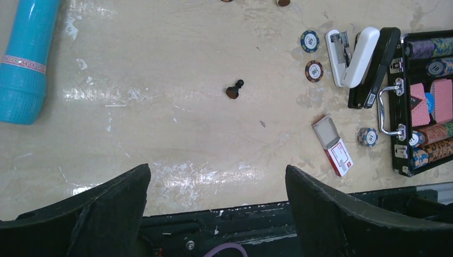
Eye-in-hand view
In the gripper's forward direction, the gap from the tips to the blue cylinder at pixel (24, 59) measures 139 mm.
The blue cylinder at pixel (24, 59) is positioned to the gripper's left.
